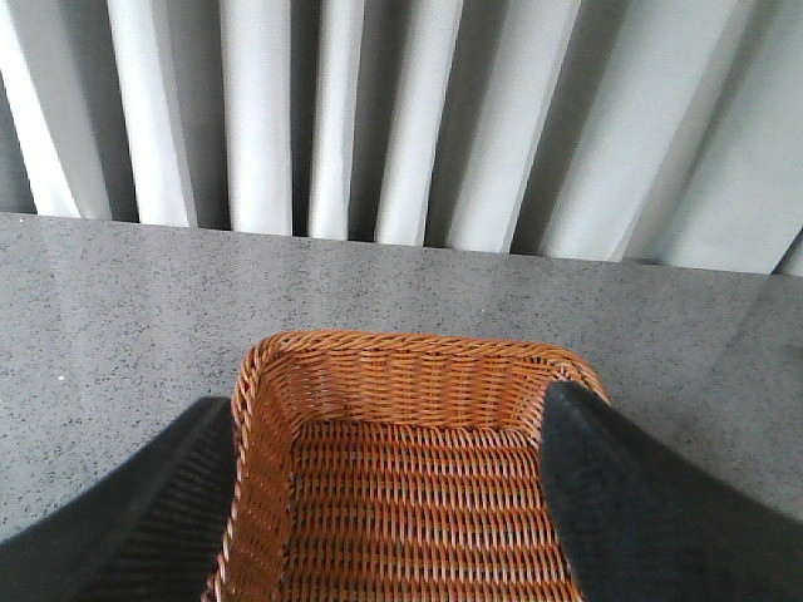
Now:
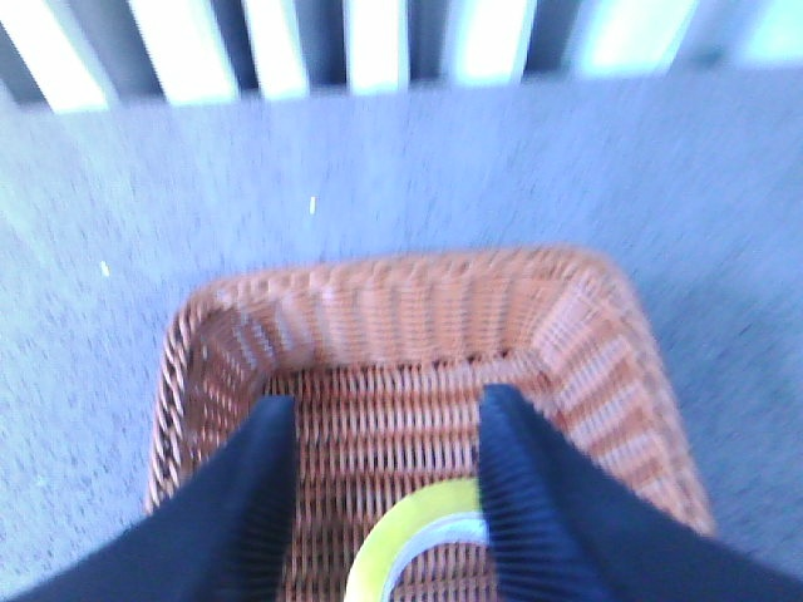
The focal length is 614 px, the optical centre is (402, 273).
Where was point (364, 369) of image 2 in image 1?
[384, 426]
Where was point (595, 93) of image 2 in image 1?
[566, 267]
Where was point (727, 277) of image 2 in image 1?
[672, 403]
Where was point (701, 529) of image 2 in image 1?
hidden
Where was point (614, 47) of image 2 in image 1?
[580, 236]
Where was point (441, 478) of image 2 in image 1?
[443, 514]
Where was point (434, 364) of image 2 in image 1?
[441, 430]
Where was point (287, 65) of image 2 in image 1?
[336, 214]
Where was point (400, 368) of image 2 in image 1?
[413, 429]
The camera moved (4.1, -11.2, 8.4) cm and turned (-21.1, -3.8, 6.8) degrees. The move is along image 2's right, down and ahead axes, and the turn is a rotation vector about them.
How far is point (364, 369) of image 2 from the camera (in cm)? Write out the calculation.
Same point in image 1: (384, 426)
Lens distortion: small
With the camera's turn undone = (384, 426) rotated by (21.1, 3.8, -6.8) degrees = (430, 196)
Parallax in y = 196 - 369 = -173 px
Pixels from centre = 196 - 273 = -77 px
Depth = (focal length * move down - pixels from centre * move ahead) / parallax = (614 * (-11.2) - (-77) * 8.4) / (-173) = (-6876.8 - (-646.8)) / (-173) = -6230 / (-173) = 36.0 cm
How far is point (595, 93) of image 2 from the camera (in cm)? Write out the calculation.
Same point in image 1: (566, 267)
Lens distortion: small
With the camera's turn undone = (566, 267) rotated by (21.1, 3.8, -6.8) degrees = (610, 2)
Parallax in y = 2 - 93 = -91 px
Pixels from centre = 2 - 273 = -271 px
Depth = (focal length * move down - pixels from centre * move ahead) / parallax = (614 * (-11.2) - (-271) * 8.4) / (-91) = (-6876.8 - (-2276.4)) / (-91) = -4600.4 / (-91) = 50.6 cm
